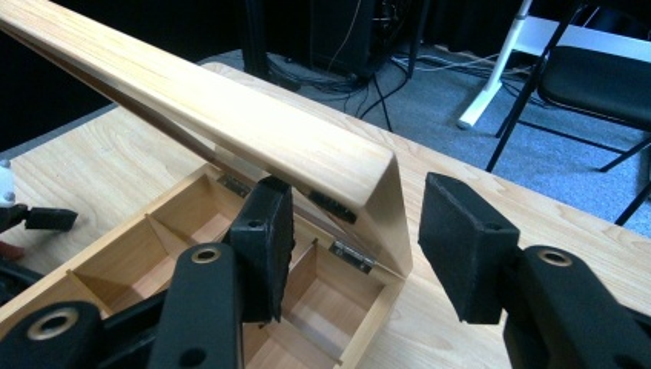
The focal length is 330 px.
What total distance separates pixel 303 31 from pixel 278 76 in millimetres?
255

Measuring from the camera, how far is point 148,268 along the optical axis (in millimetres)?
328

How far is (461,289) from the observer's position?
0.259ft

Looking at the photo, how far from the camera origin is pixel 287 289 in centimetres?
28.2

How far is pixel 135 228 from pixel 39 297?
0.262 ft

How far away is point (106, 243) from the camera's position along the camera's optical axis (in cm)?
27.7

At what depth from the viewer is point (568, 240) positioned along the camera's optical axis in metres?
0.380

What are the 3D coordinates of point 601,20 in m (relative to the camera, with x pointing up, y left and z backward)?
(0.718, -1.215, -1.460)

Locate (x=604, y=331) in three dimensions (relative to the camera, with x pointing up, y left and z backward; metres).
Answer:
(-0.022, -0.041, -0.049)

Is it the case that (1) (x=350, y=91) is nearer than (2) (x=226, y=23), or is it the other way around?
(2) (x=226, y=23)

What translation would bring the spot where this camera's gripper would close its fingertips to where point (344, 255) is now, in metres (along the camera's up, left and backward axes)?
(-0.053, -0.008, -0.165)

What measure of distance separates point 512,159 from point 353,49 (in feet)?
2.749

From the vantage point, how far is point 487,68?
6.035 feet

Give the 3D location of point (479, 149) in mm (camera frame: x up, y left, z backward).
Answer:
(145, -656, -1410)

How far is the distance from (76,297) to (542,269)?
33.0 centimetres

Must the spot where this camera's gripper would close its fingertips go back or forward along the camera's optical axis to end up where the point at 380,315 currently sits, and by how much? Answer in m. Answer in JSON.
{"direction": "forward", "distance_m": 0.129}

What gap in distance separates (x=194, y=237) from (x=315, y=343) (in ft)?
0.641

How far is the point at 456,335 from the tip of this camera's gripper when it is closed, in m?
0.260

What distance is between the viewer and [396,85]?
174.7 cm

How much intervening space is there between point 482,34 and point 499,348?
195.8 cm

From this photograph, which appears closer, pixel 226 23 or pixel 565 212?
pixel 565 212

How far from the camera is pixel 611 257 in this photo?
36.6 centimetres

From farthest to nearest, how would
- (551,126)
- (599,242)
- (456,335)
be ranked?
(551,126) → (599,242) → (456,335)

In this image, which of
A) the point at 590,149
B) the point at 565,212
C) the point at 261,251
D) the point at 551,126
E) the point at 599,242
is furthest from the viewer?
the point at 551,126

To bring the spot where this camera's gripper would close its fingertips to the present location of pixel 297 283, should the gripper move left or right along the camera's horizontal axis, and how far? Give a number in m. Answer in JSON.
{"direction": "left", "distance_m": 0.033}

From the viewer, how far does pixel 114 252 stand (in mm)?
286

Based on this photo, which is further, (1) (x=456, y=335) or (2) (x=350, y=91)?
(2) (x=350, y=91)
